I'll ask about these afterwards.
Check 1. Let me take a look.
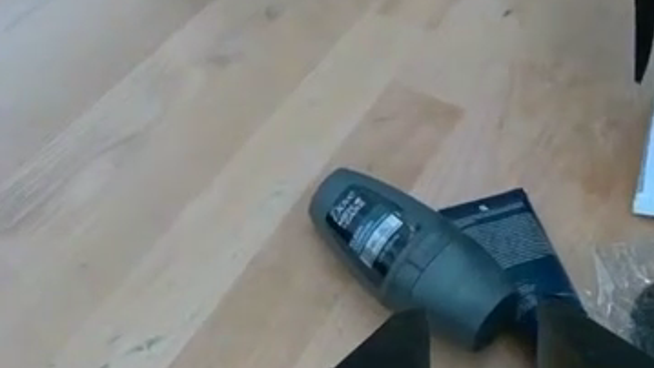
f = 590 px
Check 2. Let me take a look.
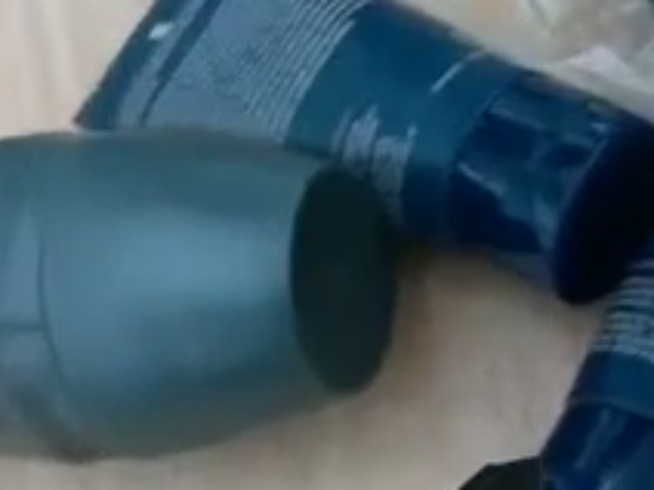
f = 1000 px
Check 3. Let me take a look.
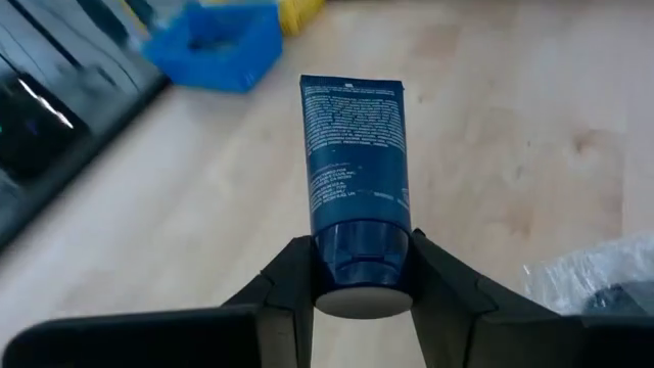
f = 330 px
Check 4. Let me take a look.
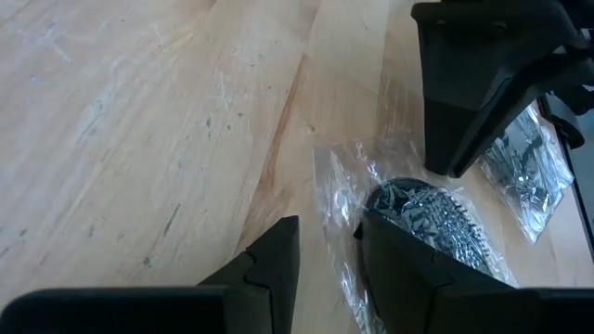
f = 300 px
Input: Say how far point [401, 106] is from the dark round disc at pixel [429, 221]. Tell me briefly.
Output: About 0.064 m.
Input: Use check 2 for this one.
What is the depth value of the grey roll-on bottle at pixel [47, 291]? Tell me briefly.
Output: I'd estimate 0.133 m.
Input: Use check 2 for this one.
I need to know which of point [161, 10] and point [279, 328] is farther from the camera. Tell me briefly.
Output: The farther one is point [161, 10].
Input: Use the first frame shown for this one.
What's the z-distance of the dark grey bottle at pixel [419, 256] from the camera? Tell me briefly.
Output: Approximately 0.231 m.
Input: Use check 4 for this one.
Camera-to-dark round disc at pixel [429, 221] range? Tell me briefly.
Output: Depth: 0.134 m.
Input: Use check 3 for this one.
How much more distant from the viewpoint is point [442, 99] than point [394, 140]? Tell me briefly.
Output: Just about 0.197 m.
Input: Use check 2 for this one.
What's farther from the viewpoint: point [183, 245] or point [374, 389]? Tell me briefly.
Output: Farther: point [374, 389]
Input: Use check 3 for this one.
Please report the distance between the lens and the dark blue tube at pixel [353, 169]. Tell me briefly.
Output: Its depth is about 0.096 m.
